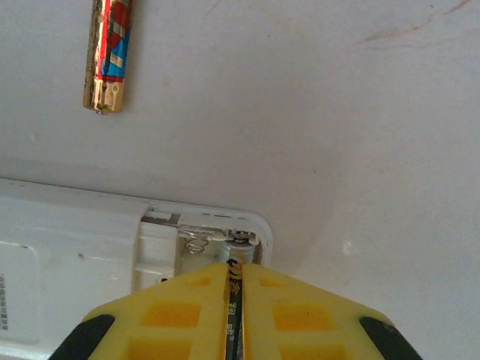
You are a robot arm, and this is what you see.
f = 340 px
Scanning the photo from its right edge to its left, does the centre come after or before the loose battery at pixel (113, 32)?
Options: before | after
before
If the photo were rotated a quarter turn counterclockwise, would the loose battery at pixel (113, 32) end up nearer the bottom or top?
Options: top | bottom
bottom
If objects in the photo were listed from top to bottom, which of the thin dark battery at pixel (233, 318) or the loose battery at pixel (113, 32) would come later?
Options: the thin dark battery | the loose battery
the thin dark battery
